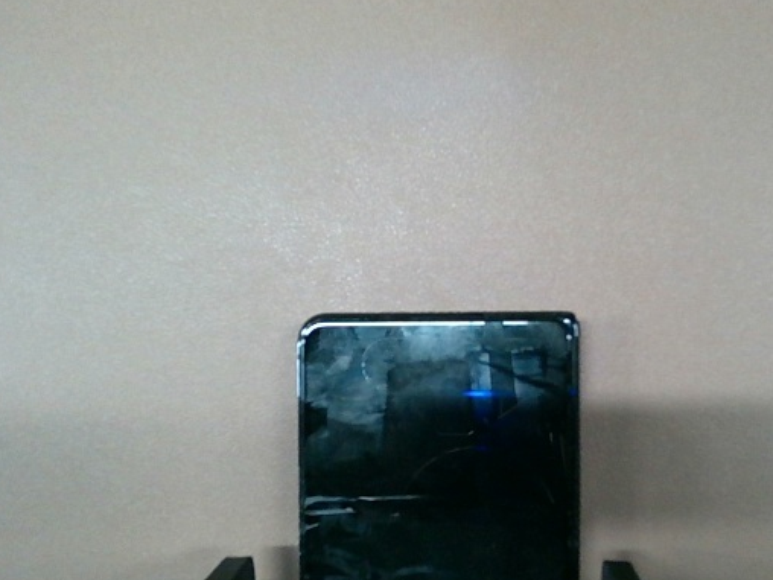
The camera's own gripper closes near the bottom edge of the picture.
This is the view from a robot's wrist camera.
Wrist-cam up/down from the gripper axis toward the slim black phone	up
